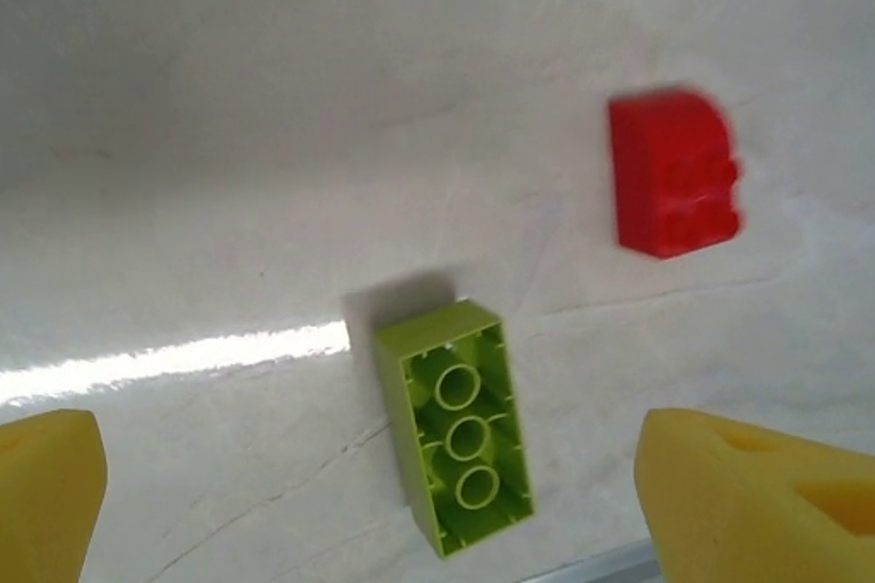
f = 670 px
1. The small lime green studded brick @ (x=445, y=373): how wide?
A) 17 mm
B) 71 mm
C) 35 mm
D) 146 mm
C
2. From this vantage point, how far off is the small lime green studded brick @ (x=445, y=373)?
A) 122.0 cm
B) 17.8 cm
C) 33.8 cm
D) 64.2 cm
B
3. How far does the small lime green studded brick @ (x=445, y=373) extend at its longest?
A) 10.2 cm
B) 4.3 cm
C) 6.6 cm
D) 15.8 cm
C
